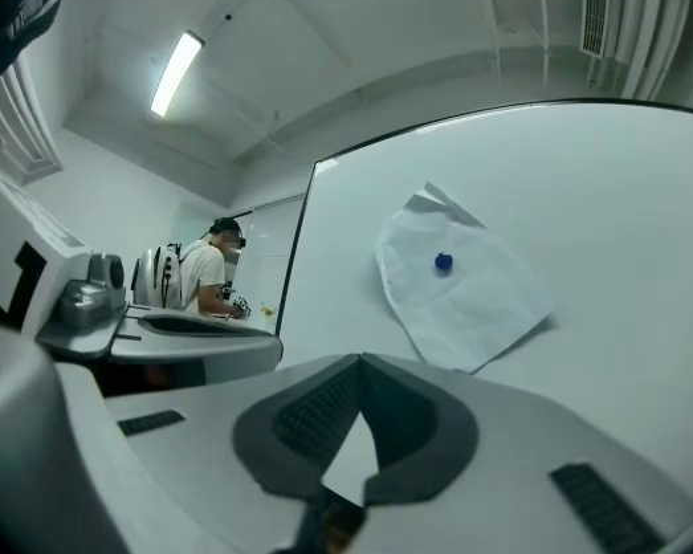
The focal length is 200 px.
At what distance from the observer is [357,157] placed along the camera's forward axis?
1.661 ft

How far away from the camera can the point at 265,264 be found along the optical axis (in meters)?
2.298

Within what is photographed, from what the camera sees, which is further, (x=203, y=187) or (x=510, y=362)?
(x=203, y=187)

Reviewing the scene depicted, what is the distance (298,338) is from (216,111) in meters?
3.311

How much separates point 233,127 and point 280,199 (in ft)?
4.822

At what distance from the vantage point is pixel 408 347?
0.323m

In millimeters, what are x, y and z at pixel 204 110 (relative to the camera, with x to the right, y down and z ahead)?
(-2054, -2256, 1945)

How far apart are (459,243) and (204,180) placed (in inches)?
160.80

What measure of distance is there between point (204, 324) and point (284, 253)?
6.943ft

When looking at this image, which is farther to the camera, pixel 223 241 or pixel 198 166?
pixel 198 166

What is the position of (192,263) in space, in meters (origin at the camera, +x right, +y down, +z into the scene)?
(-0.843, -0.059, 0.962)

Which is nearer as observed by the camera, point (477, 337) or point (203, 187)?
point (477, 337)

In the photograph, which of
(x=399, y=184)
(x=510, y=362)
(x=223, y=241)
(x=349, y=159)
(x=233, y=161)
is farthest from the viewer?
(x=233, y=161)

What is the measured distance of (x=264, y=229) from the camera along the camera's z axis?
2.506m

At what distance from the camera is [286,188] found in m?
2.387

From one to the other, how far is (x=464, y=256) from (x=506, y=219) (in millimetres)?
98

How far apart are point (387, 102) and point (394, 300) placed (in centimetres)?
244.2

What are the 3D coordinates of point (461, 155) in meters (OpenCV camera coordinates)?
(0.234, -0.244, 0.326)

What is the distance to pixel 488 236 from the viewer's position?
275mm

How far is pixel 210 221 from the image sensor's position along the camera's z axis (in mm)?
3127

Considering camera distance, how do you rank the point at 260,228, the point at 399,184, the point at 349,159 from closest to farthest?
the point at 399,184 < the point at 349,159 < the point at 260,228

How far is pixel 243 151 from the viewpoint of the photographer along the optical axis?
288.8 centimetres

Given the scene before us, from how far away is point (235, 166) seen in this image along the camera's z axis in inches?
129.53
